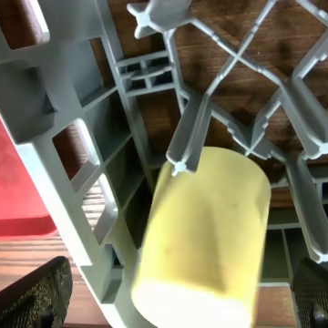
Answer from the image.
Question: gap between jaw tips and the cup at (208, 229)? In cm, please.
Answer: around 5.2 centimetres

